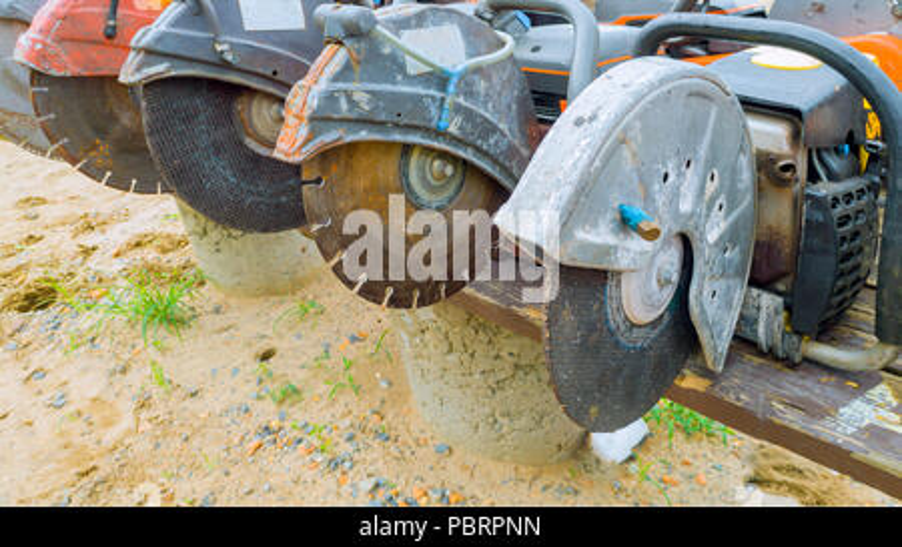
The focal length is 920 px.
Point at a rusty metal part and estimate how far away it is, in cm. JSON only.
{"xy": [391, 215], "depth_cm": 140.6}
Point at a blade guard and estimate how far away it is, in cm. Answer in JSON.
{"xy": [648, 187], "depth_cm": 122.5}
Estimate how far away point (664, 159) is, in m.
1.239
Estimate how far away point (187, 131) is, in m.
1.661
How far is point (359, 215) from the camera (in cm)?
139.0
